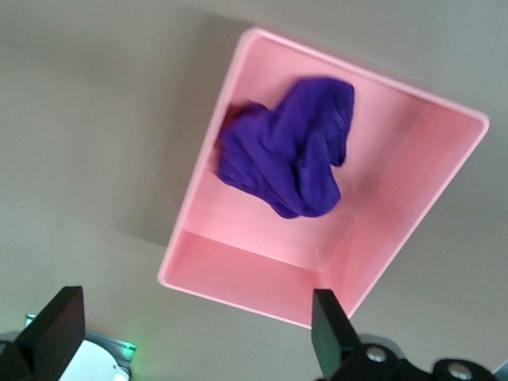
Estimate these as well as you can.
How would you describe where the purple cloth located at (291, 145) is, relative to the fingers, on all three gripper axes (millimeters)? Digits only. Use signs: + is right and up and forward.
(+87, +38, +293)

